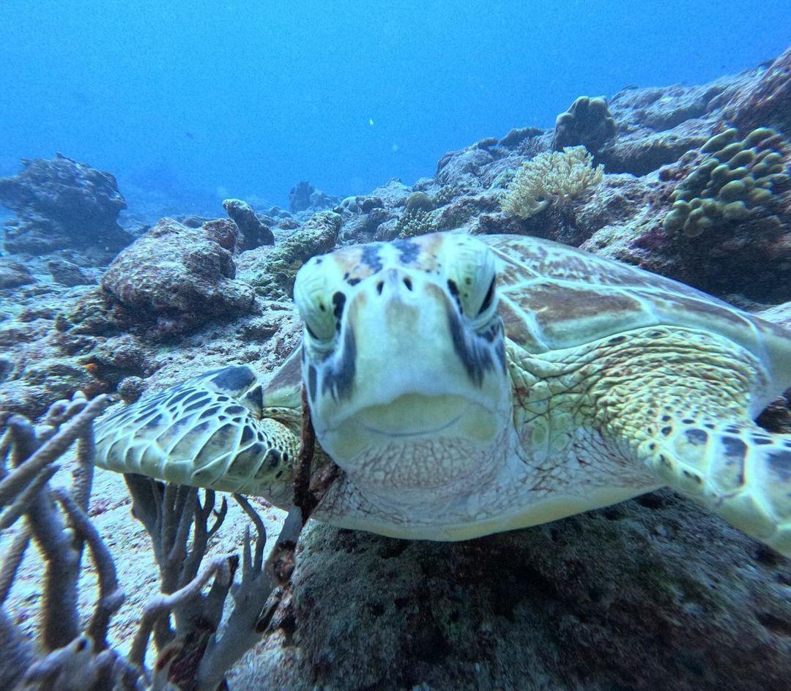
At what distance from the camera does the rock at pixel <179, 277> appear? Use meters.

Approx. 1.24 m

Before I do anything, I need to know how wide the rock at pixel <179, 277> is. Use meters.

Approx. 0.40 m

